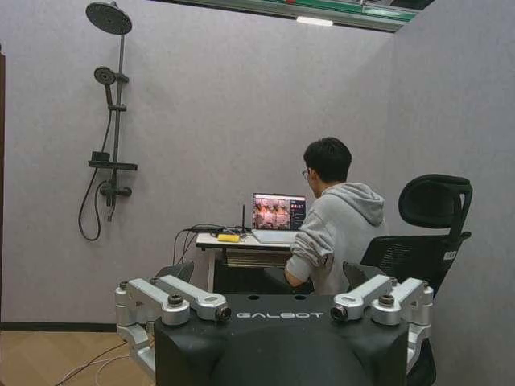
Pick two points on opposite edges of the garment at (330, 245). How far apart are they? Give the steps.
Actual span ≈ 42.3 cm
Opposite edges: (307, 279), (370, 189)
Span in the image = √((370 − 307)² + (279 − 189)²) = 110 px
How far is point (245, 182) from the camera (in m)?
2.125
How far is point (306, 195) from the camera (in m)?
2.175
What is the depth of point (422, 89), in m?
1.843
